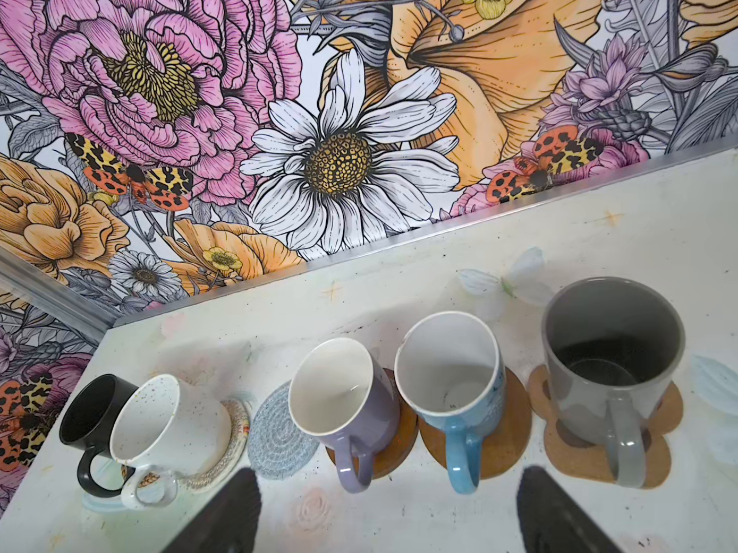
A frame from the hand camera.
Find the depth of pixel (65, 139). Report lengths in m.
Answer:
0.500
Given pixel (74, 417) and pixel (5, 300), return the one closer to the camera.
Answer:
pixel (74, 417)
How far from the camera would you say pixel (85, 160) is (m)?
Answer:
0.522
